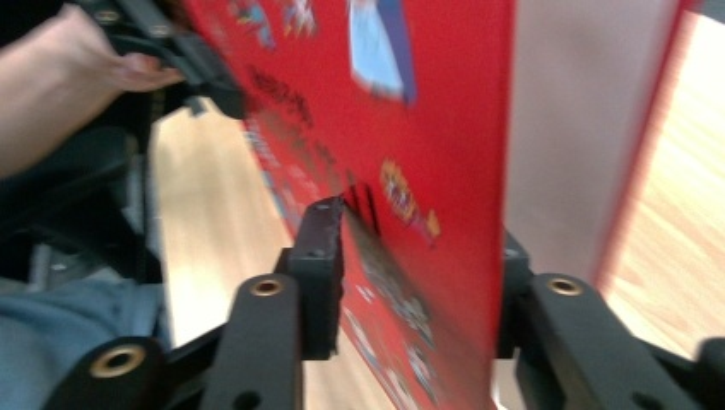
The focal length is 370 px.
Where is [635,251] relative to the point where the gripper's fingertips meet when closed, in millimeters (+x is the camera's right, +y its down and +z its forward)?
(195, 26, 161)

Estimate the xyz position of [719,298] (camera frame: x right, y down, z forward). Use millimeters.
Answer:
(238, 61, 245)

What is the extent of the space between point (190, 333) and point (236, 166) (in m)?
0.190

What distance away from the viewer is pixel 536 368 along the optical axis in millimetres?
69

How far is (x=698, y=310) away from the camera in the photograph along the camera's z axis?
24.5 centimetres

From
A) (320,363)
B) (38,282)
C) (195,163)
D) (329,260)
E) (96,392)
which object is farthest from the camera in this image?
(38,282)

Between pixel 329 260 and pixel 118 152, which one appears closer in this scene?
pixel 329 260

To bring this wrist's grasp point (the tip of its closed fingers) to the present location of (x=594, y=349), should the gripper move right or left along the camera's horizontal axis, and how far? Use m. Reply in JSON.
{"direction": "right", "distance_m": 0.026}

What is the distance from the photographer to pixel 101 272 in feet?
3.894

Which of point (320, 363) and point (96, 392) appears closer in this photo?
point (96, 392)

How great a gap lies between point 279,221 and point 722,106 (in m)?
0.407

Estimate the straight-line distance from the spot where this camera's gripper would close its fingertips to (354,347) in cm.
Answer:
19.5

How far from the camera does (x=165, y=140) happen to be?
0.492 metres

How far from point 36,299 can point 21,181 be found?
135 mm

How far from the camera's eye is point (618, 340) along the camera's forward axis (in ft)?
0.187

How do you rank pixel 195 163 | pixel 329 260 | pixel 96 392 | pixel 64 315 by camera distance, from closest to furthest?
1. pixel 96 392
2. pixel 329 260
3. pixel 64 315
4. pixel 195 163

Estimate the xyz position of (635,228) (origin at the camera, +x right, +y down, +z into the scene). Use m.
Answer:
(0.210, 0.017, 0.282)

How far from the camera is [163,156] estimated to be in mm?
476

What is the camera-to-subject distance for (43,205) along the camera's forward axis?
385 mm

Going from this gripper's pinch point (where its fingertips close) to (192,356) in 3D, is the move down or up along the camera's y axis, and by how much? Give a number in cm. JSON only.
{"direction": "down", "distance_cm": 1.8}

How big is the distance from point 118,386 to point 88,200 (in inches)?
19.10

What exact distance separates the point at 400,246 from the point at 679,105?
0.364m

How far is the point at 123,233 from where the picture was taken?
498mm

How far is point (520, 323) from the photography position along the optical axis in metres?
0.073

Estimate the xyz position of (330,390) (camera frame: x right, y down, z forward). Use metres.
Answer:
(-0.022, 0.138, 0.276)

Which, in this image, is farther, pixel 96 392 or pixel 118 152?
pixel 118 152

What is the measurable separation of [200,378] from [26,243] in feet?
5.513
